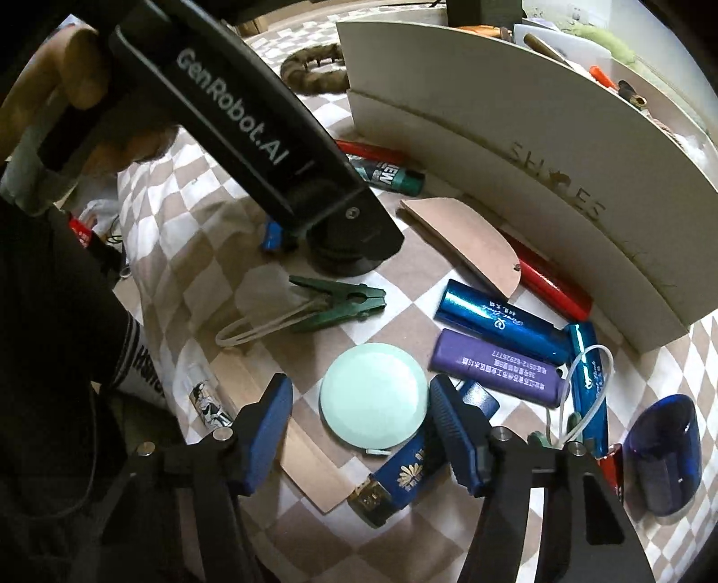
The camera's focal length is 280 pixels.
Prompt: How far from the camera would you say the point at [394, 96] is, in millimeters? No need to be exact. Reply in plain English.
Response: Depth: 157 millimetres.

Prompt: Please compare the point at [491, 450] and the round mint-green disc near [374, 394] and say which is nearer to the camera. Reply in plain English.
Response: The point at [491, 450] sits closer.

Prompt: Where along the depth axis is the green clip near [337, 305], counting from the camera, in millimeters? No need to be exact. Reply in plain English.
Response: The depth is 138 millimetres.

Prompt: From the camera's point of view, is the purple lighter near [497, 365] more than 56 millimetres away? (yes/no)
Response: Yes.

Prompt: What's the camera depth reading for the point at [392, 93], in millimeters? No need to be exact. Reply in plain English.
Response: Depth: 155 millimetres.

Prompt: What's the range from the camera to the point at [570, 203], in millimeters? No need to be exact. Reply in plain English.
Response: It's roughly 111 millimetres from the lens.

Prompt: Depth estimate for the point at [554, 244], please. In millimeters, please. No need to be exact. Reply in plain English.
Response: Depth: 139 millimetres.

